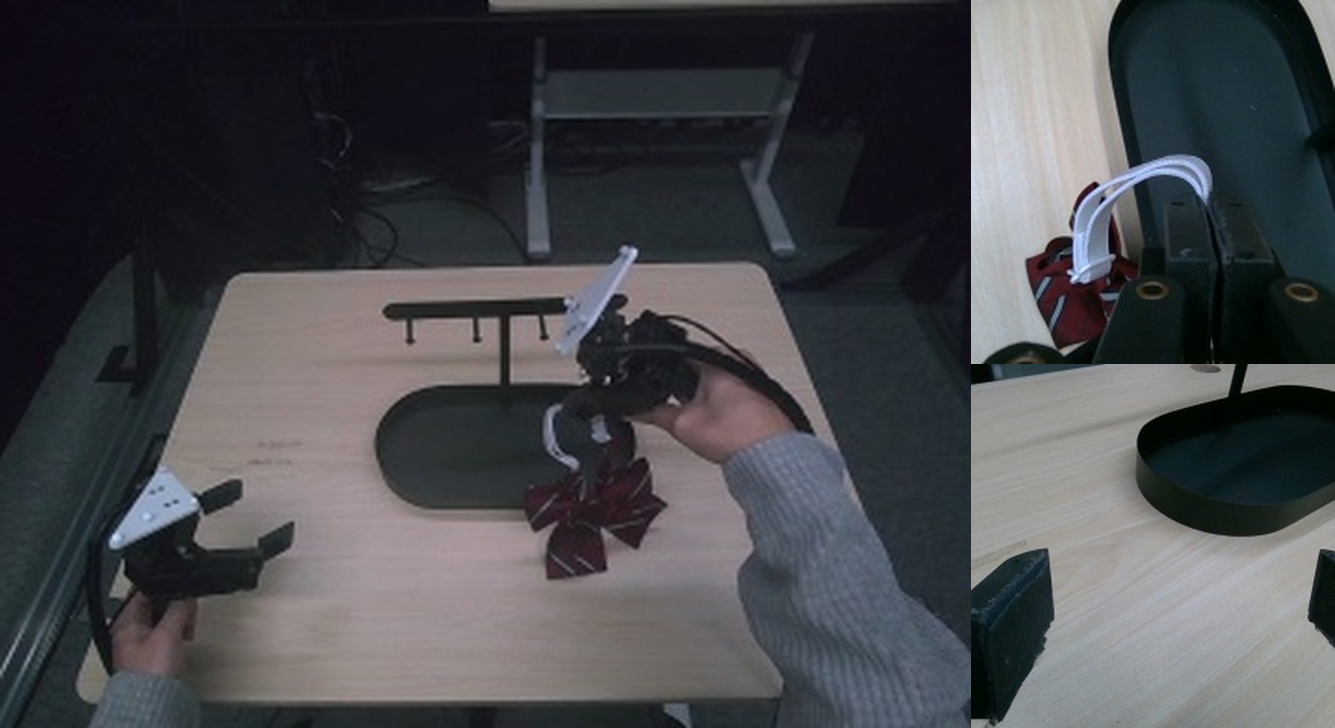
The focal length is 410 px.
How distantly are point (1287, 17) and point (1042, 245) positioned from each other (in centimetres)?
25.4

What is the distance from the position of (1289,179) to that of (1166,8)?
16.5 centimetres

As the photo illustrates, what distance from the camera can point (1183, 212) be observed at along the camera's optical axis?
3.86 inches

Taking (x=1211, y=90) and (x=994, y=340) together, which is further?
(x=1211, y=90)

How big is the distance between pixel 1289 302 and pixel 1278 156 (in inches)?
9.89

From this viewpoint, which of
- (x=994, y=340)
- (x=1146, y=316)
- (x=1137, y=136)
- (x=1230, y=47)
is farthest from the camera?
(x=1230, y=47)

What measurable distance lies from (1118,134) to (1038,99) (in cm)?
6.5

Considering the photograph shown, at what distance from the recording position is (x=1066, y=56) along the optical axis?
1.023 feet

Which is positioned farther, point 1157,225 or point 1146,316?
point 1157,225

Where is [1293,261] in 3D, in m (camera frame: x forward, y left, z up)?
(0.286, -0.101, -0.057)

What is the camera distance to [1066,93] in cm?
30.5

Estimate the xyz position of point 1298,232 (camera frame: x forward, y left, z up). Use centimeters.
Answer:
(29.1, -10.6, -3.7)

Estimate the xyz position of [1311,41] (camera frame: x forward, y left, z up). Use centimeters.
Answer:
(30.1, -11.9, 10.5)

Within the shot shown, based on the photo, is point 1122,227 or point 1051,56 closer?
point 1122,227

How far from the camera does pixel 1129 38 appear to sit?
12.44 inches

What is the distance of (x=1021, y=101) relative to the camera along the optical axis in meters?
0.301

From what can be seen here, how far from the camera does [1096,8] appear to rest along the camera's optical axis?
1.062 feet

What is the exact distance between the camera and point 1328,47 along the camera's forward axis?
33.3cm

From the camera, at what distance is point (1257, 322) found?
2.98 inches

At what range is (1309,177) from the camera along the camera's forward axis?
0.990ft

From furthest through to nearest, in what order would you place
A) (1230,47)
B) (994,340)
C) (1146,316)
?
(1230,47) → (994,340) → (1146,316)

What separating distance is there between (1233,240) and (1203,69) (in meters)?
0.255

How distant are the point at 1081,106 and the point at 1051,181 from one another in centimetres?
6.0
